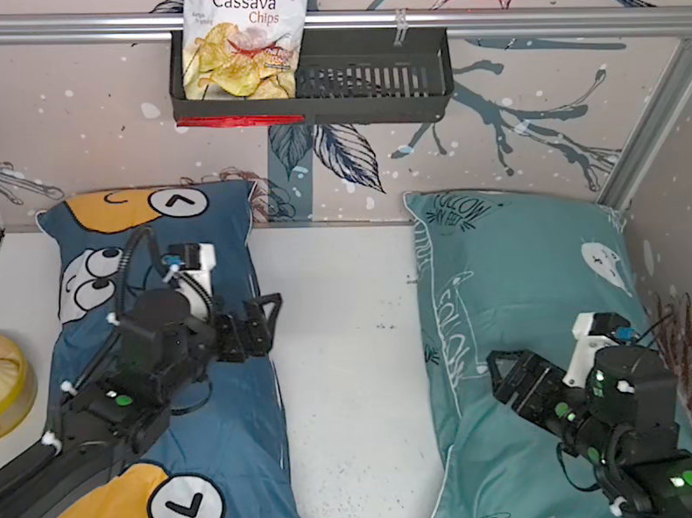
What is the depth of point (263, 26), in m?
0.87
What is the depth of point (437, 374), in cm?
99.0
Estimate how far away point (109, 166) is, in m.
1.18
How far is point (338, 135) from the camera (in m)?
1.14
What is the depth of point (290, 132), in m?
1.14
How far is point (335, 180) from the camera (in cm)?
121.3
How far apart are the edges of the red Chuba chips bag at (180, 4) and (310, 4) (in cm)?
17.8
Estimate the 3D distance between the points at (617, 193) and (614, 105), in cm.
18.4
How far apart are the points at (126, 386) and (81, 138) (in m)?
0.63
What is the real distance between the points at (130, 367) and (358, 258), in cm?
63.5
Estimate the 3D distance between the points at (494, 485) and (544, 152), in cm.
65.0
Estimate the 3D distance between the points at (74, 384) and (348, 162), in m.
0.72
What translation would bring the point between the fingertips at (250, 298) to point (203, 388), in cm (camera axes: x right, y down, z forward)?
-5.1, 10.0, -8.9
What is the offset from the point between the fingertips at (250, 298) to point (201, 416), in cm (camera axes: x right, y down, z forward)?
-5.4, 13.3, -8.6
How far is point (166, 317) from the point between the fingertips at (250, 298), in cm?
21.2
